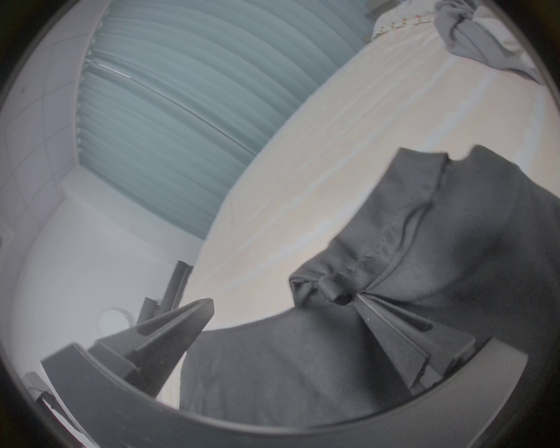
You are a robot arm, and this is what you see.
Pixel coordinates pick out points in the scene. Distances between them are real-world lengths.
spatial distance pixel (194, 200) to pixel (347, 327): 1956 millimetres
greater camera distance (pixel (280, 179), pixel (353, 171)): pixel (280, 179)
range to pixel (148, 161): 1274 millimetres
